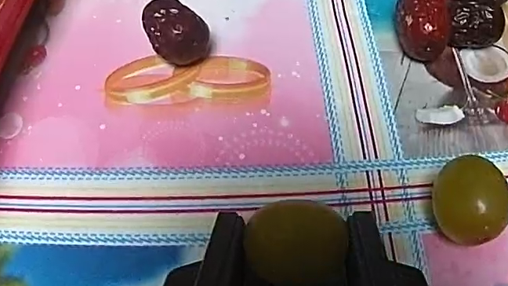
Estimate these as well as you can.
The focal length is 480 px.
**Question:** On a mirror-reversed display of this view, which side of the single dark date would the green grape at (295, 244) show up on, left or right?
**Answer:** left

**Question:** If the single dark date were turned to face toward the green grape at (295, 244), which way would it face in the image, left or right?
**Answer:** right

